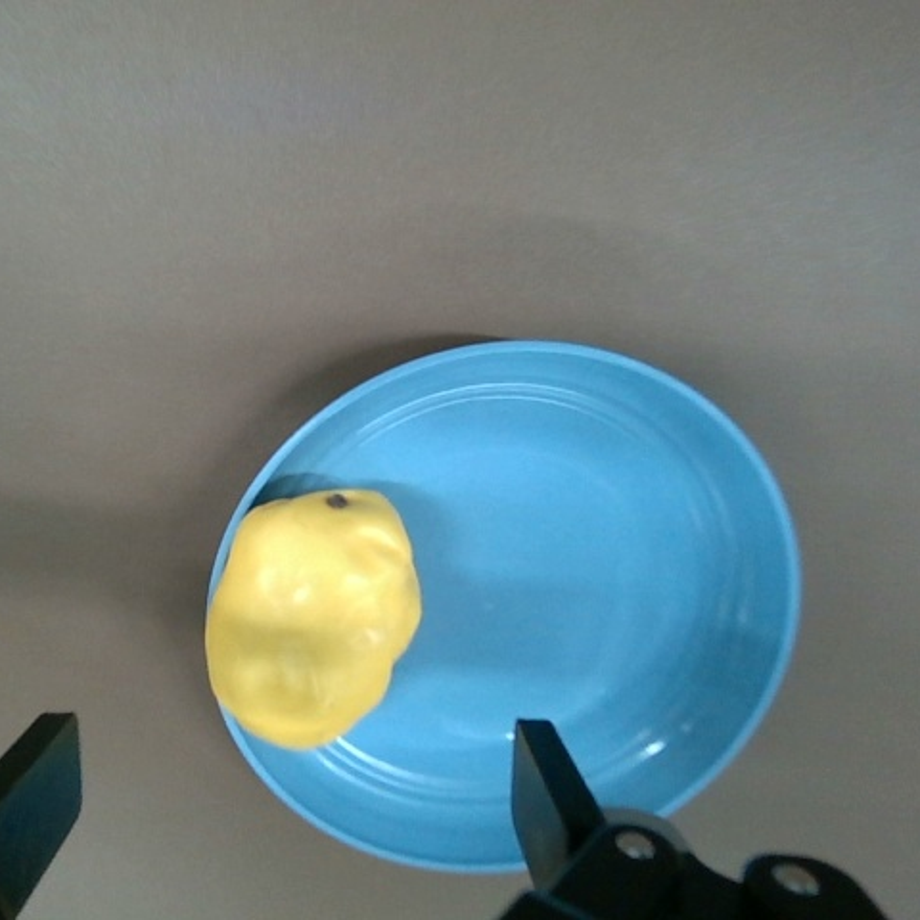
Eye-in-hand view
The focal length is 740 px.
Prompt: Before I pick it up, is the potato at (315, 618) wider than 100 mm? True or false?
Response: false

